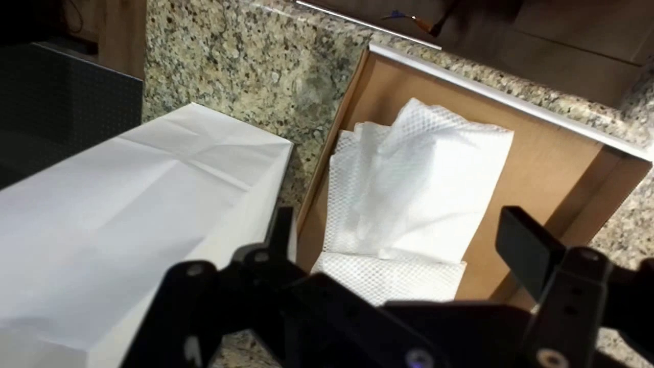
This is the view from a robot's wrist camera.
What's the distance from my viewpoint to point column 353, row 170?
Roughly 45.8 centimeters.
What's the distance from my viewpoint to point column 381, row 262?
Roughly 49.8 centimeters.
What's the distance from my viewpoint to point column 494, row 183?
Roughly 43.0 centimeters.
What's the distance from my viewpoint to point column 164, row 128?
Roughly 44.4 centimeters.
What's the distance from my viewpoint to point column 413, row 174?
Roughly 41.3 centimeters.
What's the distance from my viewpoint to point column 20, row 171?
Roughly 165.1 centimeters.
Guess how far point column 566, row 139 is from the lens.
That's 43.1 centimeters.
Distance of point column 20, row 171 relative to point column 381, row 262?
About 184.4 centimeters apart.
